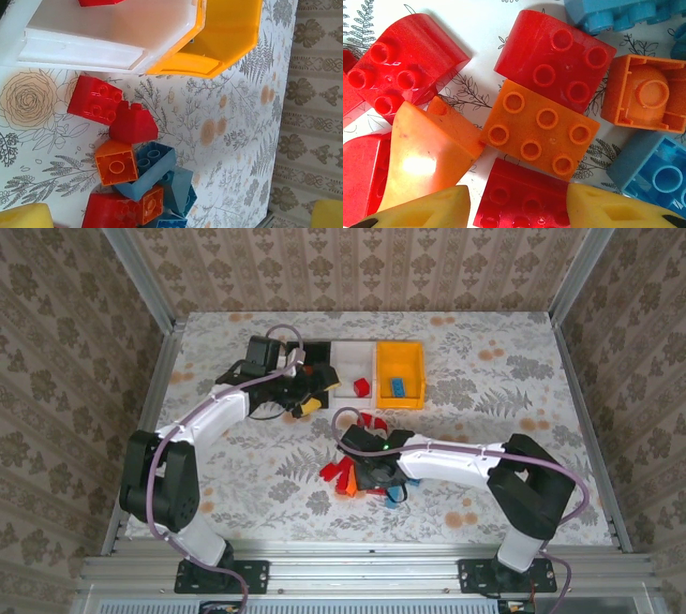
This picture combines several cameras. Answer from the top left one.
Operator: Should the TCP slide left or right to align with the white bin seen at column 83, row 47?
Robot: left
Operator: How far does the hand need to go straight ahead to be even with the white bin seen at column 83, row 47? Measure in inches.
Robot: 4.3
